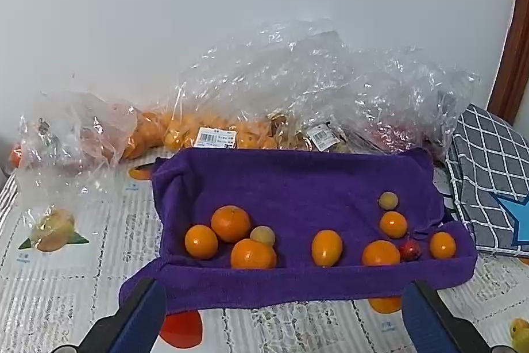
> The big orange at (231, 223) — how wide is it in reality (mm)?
Somewhere near 41 mm.
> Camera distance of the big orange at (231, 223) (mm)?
It's 360 mm away.
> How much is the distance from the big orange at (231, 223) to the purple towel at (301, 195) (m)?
approx 0.125 m
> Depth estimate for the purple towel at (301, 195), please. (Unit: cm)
Roughly 45.5 cm from the viewpoint.
